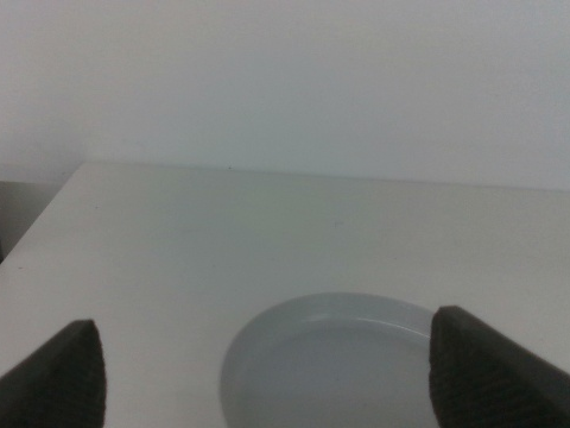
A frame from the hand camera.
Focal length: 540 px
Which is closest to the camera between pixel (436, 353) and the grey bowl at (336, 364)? Pixel (436, 353)
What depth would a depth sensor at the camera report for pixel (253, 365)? 35.0 centimeters
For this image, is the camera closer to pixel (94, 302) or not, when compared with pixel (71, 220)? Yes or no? Yes
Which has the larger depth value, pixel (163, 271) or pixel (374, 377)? Pixel (163, 271)
